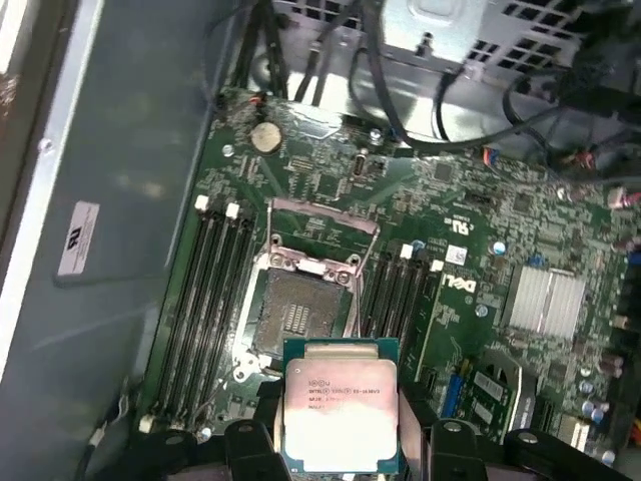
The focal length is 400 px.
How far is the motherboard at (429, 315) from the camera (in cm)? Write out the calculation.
Physical size ~ 31.7 cm
Endpoints: (175, 257), (627, 361)
Size in pixels = sqrt((627 - 175)**2 + (361 - 257)**2) = 464 px
Depth = focal length * physical size / size in pixels = 400 * 31.7 / 464 = 27.3 cm
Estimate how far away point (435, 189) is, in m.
0.273
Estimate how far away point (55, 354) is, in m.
0.167
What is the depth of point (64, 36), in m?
0.124
